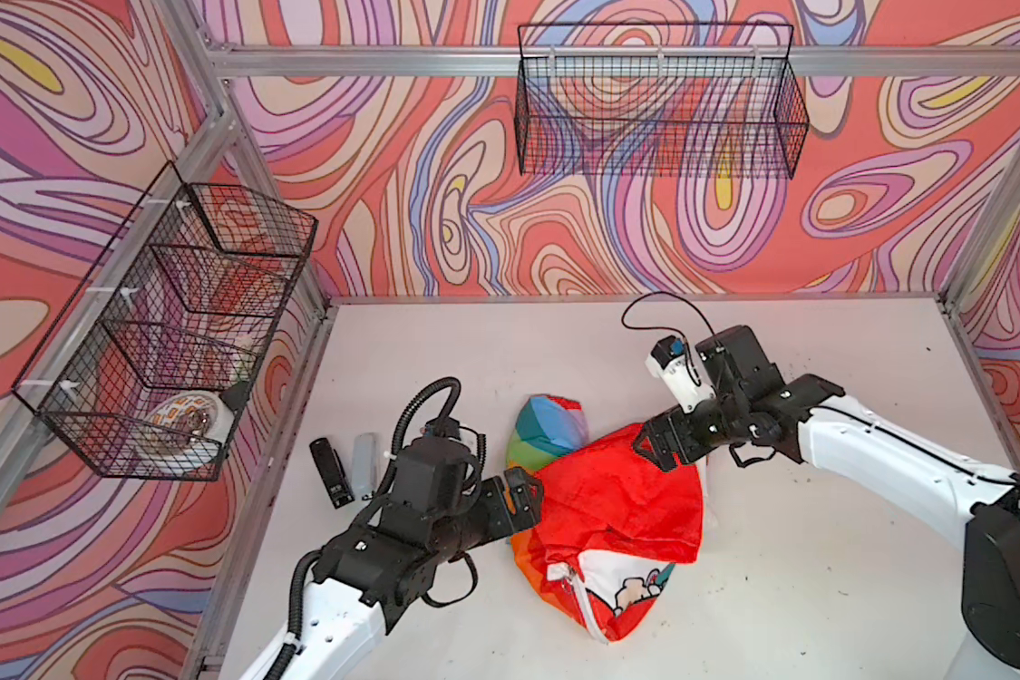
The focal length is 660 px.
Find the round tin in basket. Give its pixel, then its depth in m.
(190, 425), 0.717 m
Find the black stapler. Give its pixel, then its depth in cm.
(330, 468), 96.6 cm
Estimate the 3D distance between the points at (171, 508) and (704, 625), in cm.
70.7
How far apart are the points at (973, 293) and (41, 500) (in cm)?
138.1
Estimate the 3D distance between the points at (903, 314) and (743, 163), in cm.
44.5
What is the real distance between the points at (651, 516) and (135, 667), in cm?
64.1
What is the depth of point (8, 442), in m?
0.592
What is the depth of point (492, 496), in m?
0.707
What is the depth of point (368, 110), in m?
0.982
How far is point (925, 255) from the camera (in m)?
1.201
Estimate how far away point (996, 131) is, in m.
1.013
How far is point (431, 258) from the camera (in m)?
1.197
